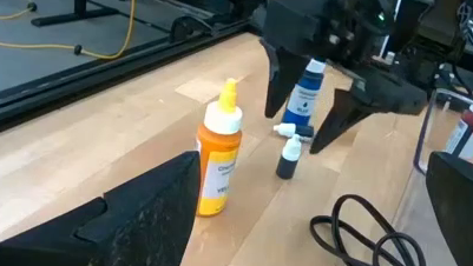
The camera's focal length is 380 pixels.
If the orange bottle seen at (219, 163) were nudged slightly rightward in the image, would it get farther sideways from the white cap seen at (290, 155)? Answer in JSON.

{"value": "no"}

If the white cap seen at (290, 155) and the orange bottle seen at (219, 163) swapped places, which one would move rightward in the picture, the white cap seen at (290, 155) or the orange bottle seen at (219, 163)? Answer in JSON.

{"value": "the orange bottle"}

